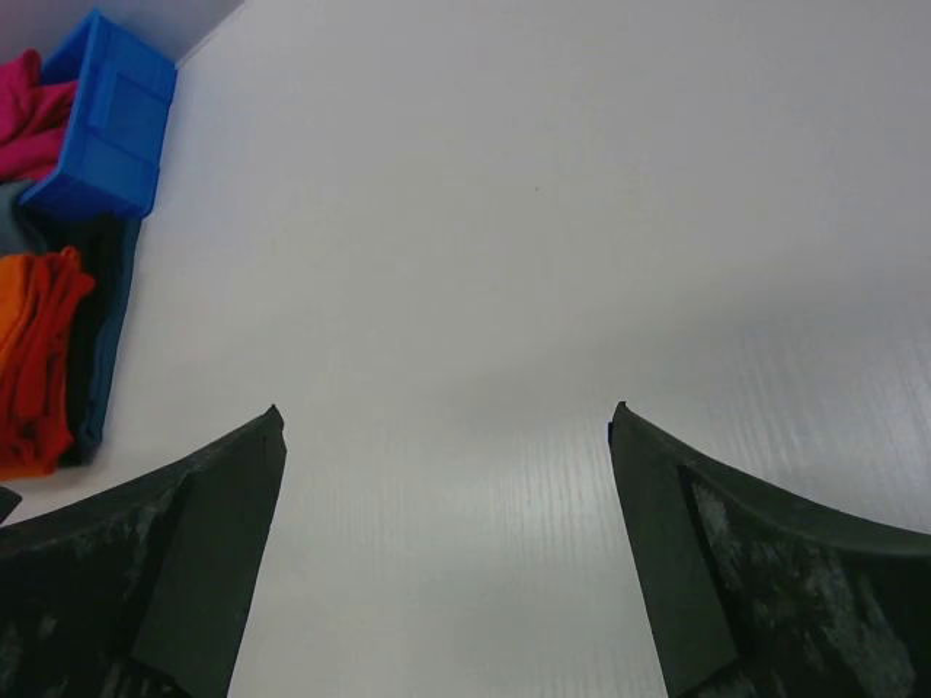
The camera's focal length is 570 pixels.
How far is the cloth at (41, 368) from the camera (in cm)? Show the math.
Actual span ~ 19.6 cm
Edge pixels: (27, 476), (58, 253)
Span in pixels = sqrt((58 - 27)**2 + (476 - 253)**2) = 225 px
Depth = focal length * actual span / span in pixels = 570 * 19.6 / 225 = 49.7 cm
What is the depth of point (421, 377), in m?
0.303
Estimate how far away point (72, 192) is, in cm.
52.3
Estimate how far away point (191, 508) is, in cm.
9.9
